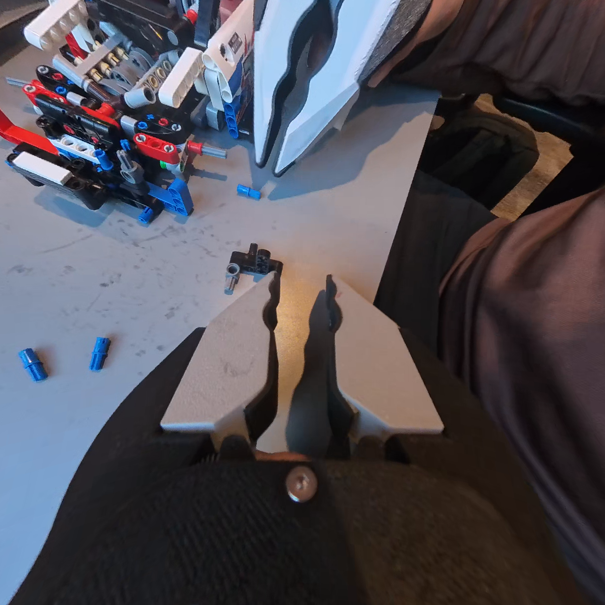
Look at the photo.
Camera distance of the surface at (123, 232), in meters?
0.155 meters
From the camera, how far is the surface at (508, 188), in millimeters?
738 millimeters
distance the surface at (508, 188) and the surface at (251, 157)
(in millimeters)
859 millimeters
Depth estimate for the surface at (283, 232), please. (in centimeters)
17.4 centimeters
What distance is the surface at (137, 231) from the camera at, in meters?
0.157 meters
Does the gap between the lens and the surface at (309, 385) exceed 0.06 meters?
yes
